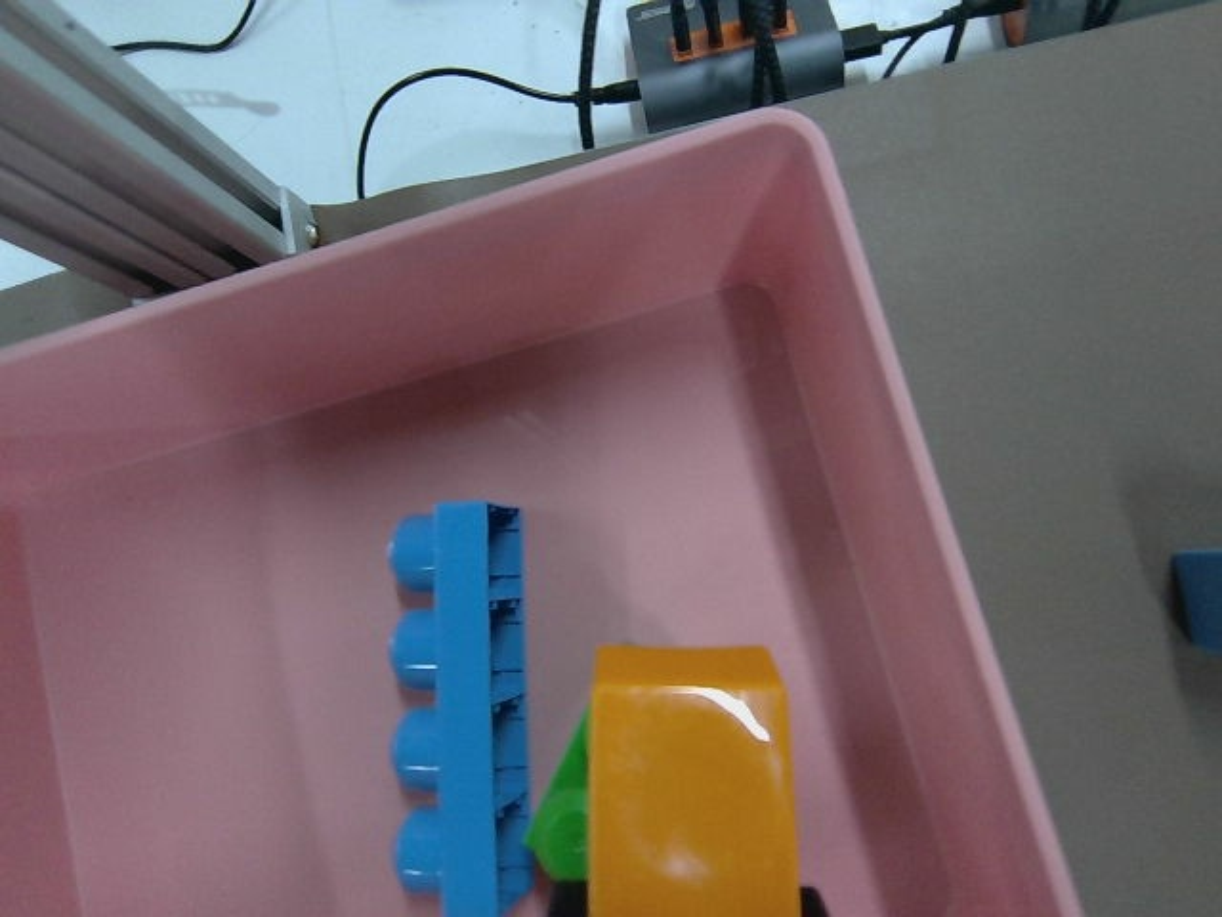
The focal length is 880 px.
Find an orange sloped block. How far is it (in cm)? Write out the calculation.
Pixel: (694, 830)
Opposite edges: (590, 781), (791, 781)
Size in pixels = 791 − 590 = 201 px
Real size ≈ 3.0 cm
Depth = focal length × real size ÷ size in pixels = 880 × 3.0 ÷ 201 = 13.1 cm
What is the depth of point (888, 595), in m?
0.270
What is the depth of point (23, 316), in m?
0.352
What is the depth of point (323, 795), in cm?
31.5
